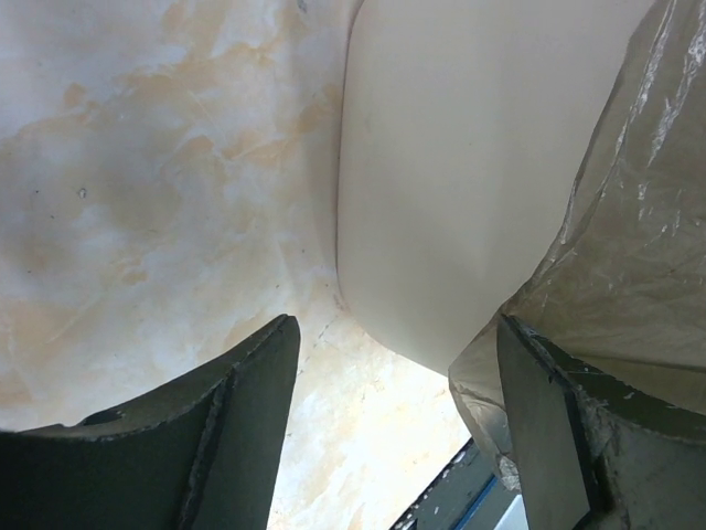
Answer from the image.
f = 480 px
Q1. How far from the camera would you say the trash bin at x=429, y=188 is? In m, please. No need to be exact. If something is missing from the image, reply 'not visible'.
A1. The depth is 0.16 m.

